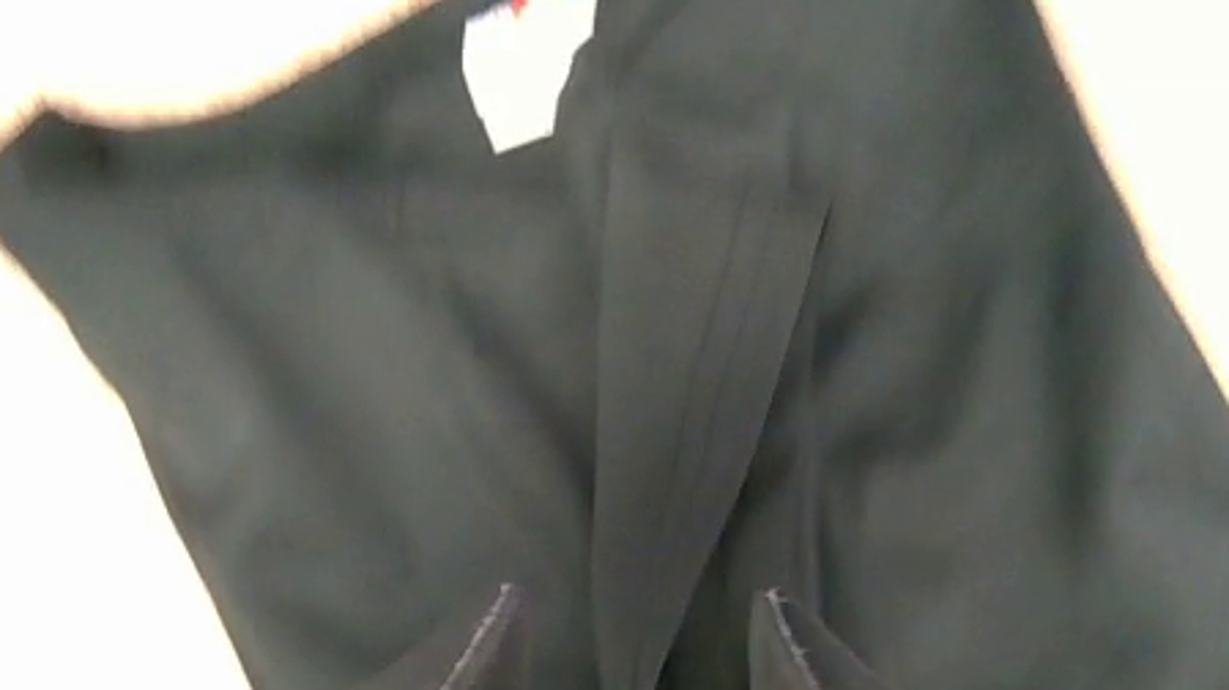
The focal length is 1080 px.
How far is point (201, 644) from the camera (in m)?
0.222
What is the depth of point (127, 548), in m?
0.223
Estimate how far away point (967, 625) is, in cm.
22.4
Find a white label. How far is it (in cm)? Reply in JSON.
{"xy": [526, 47], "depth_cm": 23.1}
